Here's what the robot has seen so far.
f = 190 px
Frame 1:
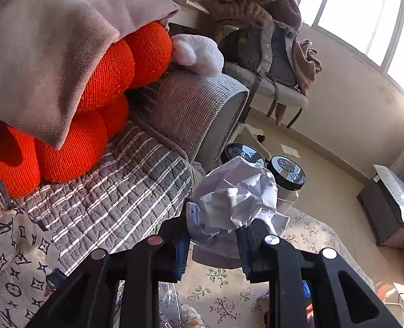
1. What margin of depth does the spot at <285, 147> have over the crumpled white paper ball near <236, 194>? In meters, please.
1.365 m
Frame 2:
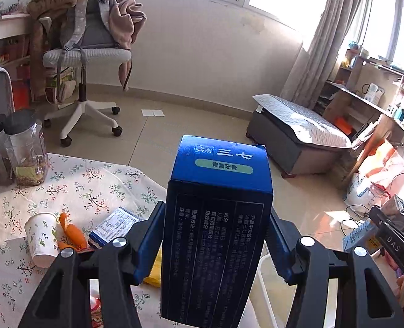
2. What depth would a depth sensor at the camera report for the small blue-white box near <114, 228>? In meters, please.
0.305 m
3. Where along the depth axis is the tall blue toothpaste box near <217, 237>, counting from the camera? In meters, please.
0.095 m
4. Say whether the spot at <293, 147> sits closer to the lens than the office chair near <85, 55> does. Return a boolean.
false
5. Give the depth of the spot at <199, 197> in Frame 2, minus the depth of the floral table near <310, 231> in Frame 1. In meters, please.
-0.368 m
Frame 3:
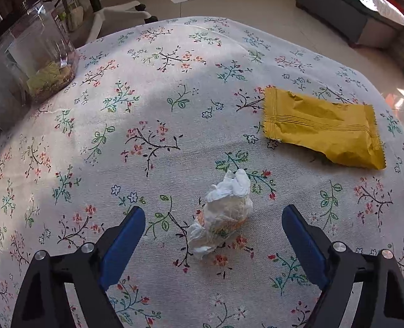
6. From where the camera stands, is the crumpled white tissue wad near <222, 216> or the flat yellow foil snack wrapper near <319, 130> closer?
the crumpled white tissue wad
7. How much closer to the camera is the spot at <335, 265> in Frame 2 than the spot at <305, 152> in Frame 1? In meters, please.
1.478 m
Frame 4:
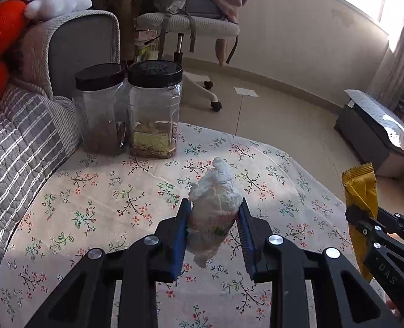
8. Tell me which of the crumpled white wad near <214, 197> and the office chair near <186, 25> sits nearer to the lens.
the crumpled white wad
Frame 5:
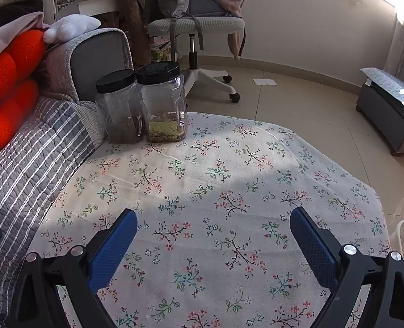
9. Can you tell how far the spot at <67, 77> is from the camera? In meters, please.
0.307 m
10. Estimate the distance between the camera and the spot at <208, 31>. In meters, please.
0.715 m
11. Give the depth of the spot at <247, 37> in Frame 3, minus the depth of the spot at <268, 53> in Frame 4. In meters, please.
-1.117 m
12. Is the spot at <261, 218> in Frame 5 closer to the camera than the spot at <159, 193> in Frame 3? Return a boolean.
false
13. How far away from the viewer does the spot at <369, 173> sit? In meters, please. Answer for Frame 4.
0.142 m
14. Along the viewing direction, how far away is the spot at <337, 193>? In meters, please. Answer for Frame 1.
1.176 m
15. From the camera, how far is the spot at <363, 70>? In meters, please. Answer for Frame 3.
0.562 m
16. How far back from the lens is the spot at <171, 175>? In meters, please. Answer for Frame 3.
0.150 m
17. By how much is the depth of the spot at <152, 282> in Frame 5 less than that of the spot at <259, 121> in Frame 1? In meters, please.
1.495 m
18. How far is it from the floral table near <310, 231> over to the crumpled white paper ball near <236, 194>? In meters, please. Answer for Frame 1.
0.499 m
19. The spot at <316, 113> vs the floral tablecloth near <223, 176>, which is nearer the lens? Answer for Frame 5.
the floral tablecloth near <223, 176>
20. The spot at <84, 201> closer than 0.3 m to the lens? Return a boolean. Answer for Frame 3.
true
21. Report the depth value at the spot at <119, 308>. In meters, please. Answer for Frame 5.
0.186 m
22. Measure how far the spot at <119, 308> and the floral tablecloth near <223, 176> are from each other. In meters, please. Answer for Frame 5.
0.283 m
